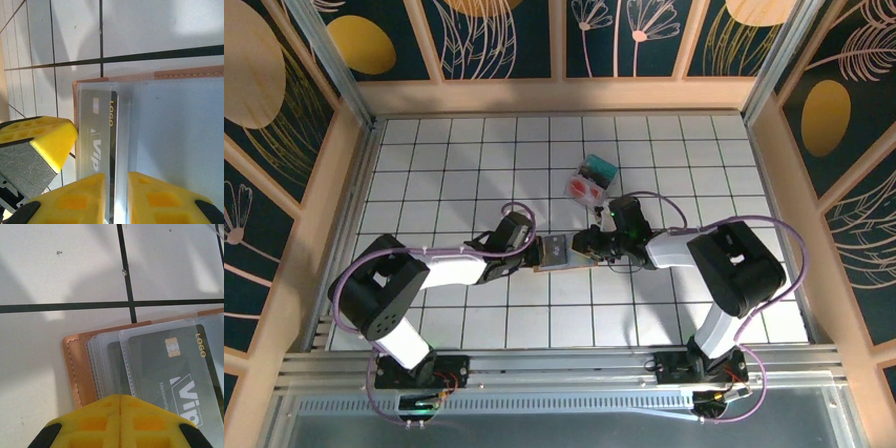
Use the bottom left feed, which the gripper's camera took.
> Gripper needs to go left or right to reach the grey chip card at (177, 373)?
right
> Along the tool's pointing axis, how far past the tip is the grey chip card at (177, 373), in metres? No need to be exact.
0.02
